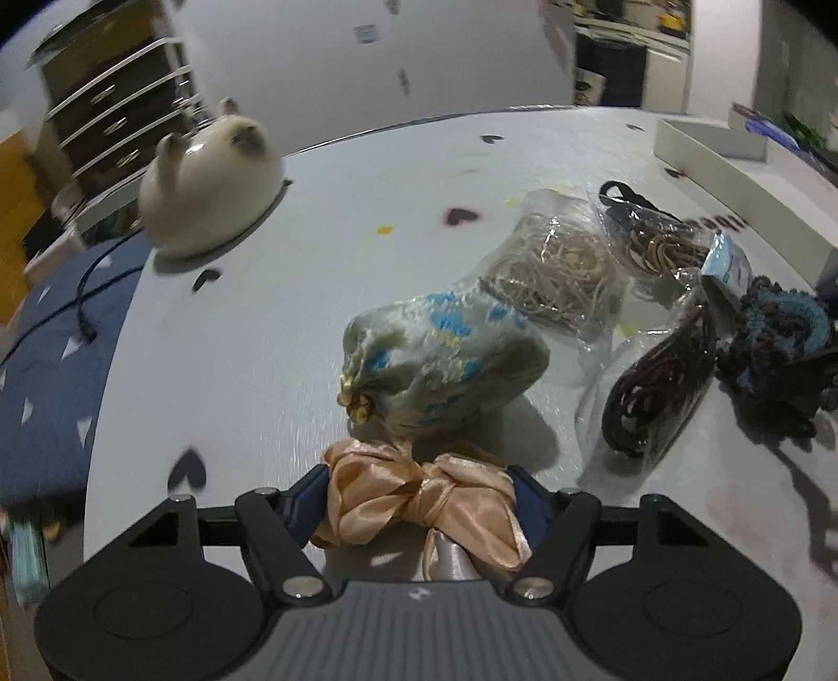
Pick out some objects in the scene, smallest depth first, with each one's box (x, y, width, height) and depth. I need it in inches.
bag of brown cord: [575, 269, 142, 208], 6.1 in
bag of beige string: [479, 190, 146, 149], 7.9 in
bag of brown cord: [589, 181, 122, 100], 8.2 in
white ceramic animal figurine: [139, 99, 144, 159], 10.6 in

